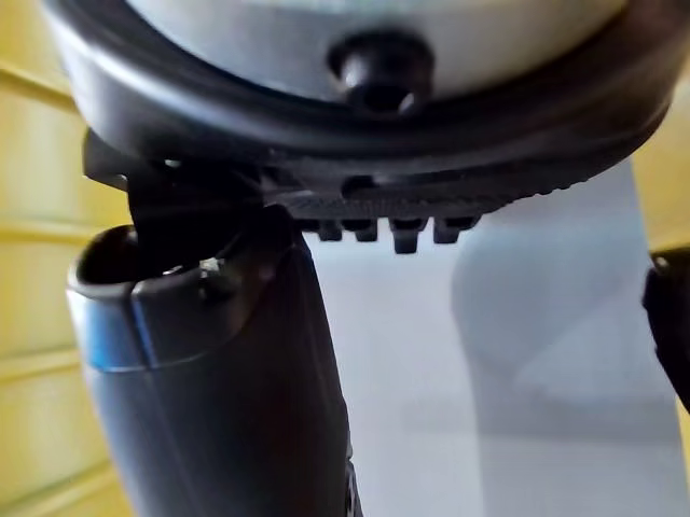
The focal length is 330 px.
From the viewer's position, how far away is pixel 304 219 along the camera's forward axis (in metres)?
0.075

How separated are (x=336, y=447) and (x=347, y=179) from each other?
6.2cm

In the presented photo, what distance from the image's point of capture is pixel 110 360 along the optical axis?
2.04 inches

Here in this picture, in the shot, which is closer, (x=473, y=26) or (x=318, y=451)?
(x=473, y=26)

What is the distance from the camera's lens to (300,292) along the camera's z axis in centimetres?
6.6

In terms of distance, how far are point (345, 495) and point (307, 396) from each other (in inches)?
1.52

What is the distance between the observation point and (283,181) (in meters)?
0.061

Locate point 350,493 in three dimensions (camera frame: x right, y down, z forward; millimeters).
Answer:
(0, 71, 101)

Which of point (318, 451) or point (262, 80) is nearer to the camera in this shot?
point (262, 80)

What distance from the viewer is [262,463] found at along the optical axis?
62 mm

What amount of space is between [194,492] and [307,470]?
22mm

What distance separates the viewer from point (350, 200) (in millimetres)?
67

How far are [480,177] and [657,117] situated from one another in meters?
0.031

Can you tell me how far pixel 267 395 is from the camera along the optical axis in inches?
2.39

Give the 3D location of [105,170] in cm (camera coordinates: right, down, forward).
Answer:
(-4.6, -1.7, 6.0)

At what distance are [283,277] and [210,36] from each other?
40 millimetres

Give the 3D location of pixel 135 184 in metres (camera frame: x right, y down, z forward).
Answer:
(-0.040, -0.014, 0.060)

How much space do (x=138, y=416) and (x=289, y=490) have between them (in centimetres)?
3.3

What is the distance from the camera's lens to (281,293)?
6.2 centimetres

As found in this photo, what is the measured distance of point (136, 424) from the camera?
5.5cm
